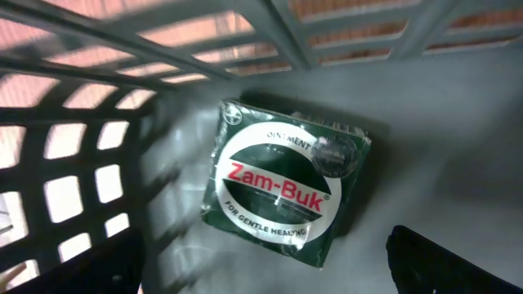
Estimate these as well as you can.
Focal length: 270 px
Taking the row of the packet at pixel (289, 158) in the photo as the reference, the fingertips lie below it.
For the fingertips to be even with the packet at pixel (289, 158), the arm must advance 1.1 in.
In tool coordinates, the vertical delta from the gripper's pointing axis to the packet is 0.7 in up.
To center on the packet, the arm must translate right.
